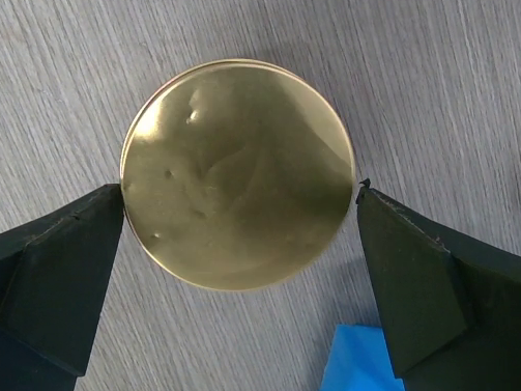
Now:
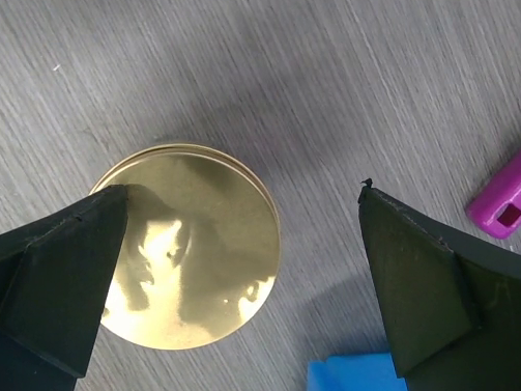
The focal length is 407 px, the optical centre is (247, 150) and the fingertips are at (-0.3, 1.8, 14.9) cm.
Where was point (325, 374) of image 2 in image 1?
[354, 339]
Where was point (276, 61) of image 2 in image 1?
[355, 0]
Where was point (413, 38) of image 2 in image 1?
out of view
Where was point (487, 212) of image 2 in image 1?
out of view
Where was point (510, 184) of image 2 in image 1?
out of view
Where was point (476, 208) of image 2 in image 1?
out of view
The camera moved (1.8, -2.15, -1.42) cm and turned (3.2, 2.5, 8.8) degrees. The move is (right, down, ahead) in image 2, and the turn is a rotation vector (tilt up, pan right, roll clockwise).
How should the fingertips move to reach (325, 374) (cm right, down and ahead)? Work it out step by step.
Match in image 1: (354, 339)
Lens distortion: small
With the camera's turn undone = (354, 339) rotated by (-3.2, -2.5, -8.8) degrees = (368, 347)
Parallax in x = 368 - 325 = 43 px
Pixels from centre = 368 - 247 = 121 px
Depth = (focal length · move right - pixels from centre · move ahead) / parallax = (407 · 1.8 - 121 · (-1.42)) / 43 = (732.6 - (-171.82)) / 43 = 904.42 / 43 = 21.0 cm
Right of the camera ≈ 4.1 cm
Down from the camera ≈ 11.7 cm
Offset = (right, down, depth) - fingertips = (4.1, 11.7, 21.0) - (-0.3, 1.8, 14.9) = (4.4, 9.9, 6.1) cm
Would closing now pinch that exact spot? no
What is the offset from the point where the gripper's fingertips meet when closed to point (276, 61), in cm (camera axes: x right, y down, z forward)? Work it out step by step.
Match in image 1: (355, 0)
Lens distortion: small
With the camera's turn undone = (355, 0) rotated by (-3.2, -2.5, -8.8) degrees = (313, 14)
Parallax in y = 14 - 61 = -47 px
Pixels from centre = 14 - 150 = -136 px
Depth = (focal length · move down - pixels from centre · move ahead) / parallax = (407 · (-2.15) - (-136) · (-1.42)) / (-47) = (-875.05 - 193.12) / (-47) = -1068.17 / (-47) = 22.7 cm
Right of the camera = (x - centre x) · depth / focal length = (276 - 247) · 22.7 / 407 = 1.6 cm
Down from the camera = (y - centre y) · depth / focal length = (61 - 150) · 22.7 / 407 = -5.0 cm
Offset = (right, down, depth) - fingertips = (1.6, -5.0, 22.7) - (-0.3, 1.8, 14.9) = (1.9, -6.8, 7.8) cm
Would closing now pinch that exact spot? no
